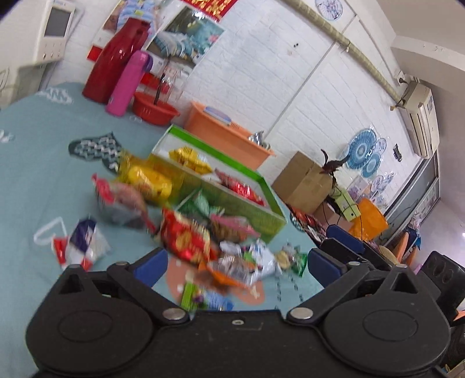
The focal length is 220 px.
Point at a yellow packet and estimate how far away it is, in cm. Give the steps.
Location: (186, 156)
Edge pixels: (174, 149), (212, 170)
Apparent size = sqrt((212 - 174)^2 + (170 - 149)^2) = 43 px
Physical size ≈ 8.6 cm
Depth = focal length * physical size / apparent size = 220 * 8.6 / 43 = 44.0 cm
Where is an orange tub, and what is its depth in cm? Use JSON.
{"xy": [230, 139], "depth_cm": 63.2}
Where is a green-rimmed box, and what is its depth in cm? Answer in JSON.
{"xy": [267, 219], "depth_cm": 39.1}
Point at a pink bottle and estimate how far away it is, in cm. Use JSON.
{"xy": [141, 62], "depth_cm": 44.7}
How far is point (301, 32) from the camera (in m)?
0.695
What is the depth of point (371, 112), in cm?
107.7
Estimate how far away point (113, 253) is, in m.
0.207
